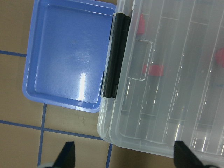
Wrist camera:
With 9 cm more along my pointing direction, would I still be short of the latch bar @ x=115, y=59?
yep
I'd like to know the vertical offset, gripper frame, from my fingers' line to the latch bar @ x=115, y=59.
up by 9.1 cm
I need to line up with the latch bar @ x=115, y=59. How far sideways?
left by 0.7 cm
